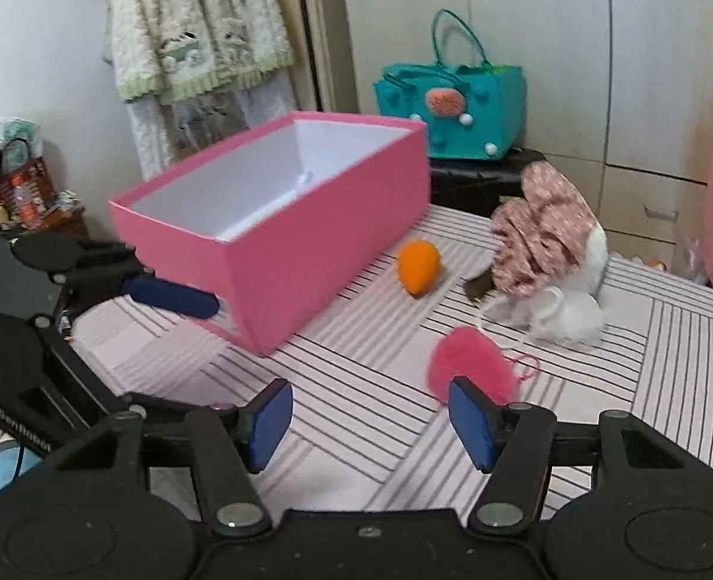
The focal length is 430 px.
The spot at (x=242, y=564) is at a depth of 5 centimetres.
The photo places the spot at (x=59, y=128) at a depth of 132 centimetres.
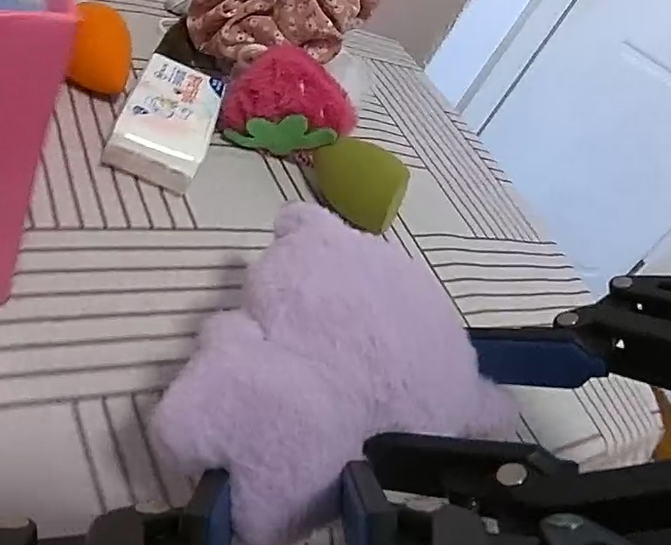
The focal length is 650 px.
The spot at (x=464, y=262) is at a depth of 36 centimetres.
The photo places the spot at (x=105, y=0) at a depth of 38 centimetres.
